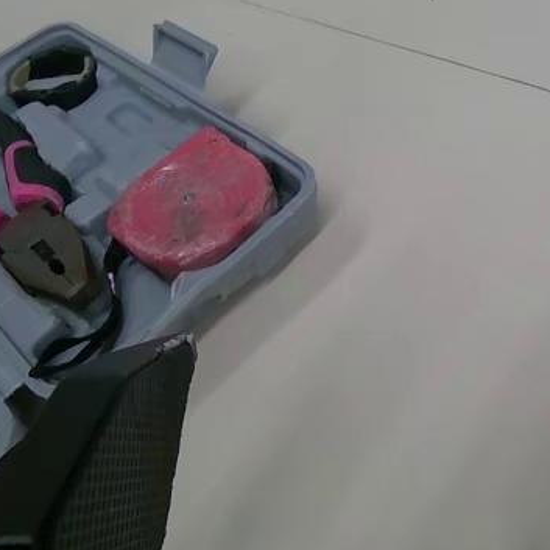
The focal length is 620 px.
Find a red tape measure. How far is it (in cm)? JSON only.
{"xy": [189, 201], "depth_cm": 22.0}
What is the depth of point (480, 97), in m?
0.254
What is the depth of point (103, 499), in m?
0.065
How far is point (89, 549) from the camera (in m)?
0.062
